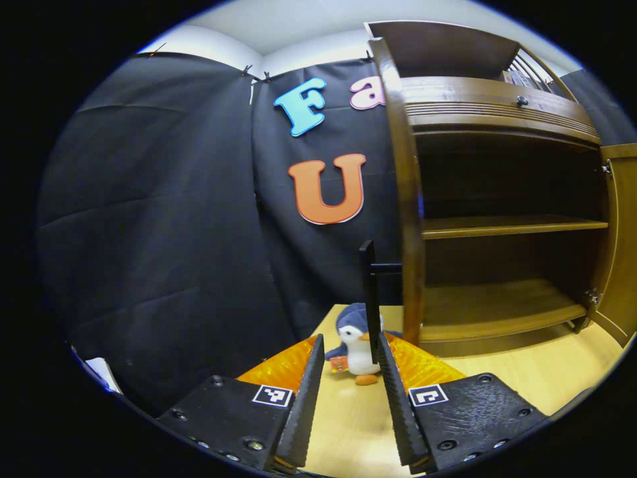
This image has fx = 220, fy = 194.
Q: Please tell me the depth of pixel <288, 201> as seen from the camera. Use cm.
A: 82.2
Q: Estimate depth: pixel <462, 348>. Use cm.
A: 35.4
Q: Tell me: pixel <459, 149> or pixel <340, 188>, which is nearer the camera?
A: pixel <459, 149>
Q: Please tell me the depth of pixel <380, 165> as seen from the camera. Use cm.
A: 69.9
